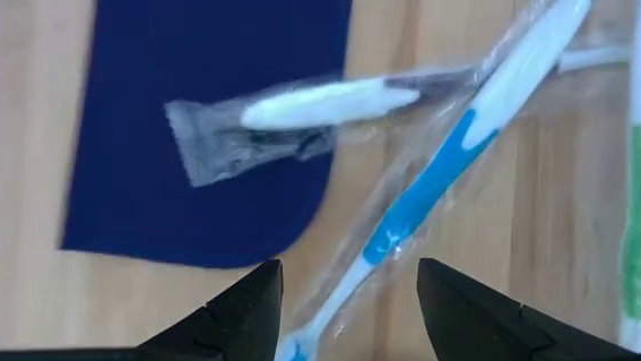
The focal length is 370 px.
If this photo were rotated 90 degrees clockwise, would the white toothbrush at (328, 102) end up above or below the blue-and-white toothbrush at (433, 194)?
above
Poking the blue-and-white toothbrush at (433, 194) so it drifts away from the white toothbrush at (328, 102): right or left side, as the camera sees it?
left
